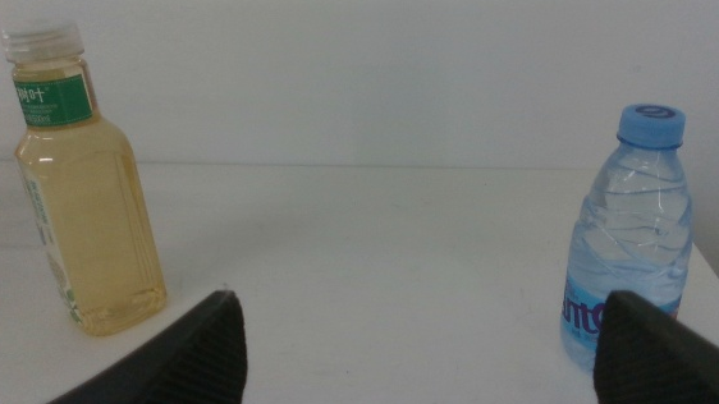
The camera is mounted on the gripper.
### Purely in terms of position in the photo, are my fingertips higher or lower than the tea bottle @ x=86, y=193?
Lower

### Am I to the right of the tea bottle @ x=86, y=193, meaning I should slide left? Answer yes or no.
Yes

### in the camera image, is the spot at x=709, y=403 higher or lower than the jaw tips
Lower

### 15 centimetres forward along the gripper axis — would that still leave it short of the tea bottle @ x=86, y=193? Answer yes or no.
Yes

